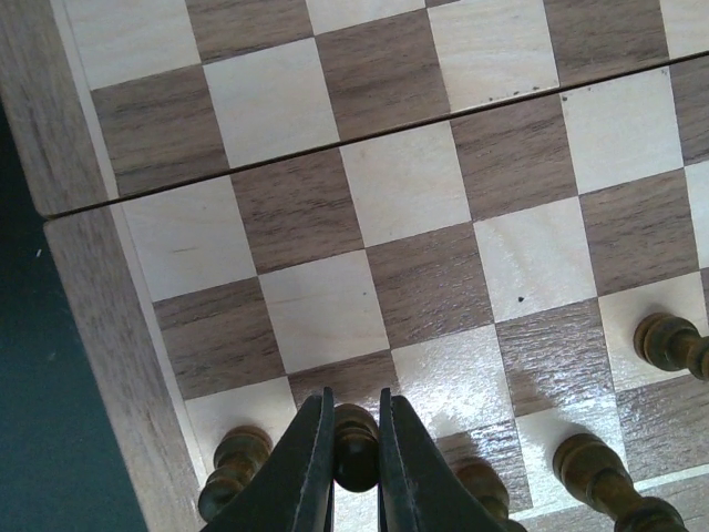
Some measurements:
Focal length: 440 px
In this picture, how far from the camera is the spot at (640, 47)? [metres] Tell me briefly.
The spot at (640, 47) is at a depth of 0.116 metres.
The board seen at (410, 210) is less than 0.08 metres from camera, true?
no
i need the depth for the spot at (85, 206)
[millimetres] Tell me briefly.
The range from the camera to the spot at (85, 206) is 117 millimetres.
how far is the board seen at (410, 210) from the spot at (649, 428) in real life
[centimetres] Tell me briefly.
The spot at (649, 428) and the board seen at (410, 210) are 9.7 centimetres apart.
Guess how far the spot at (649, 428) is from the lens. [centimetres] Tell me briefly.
The estimated depth of the spot at (649, 428) from the camera is 12.9 centimetres.
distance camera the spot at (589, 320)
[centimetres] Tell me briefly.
The spot at (589, 320) is at a depth of 12.4 centimetres.
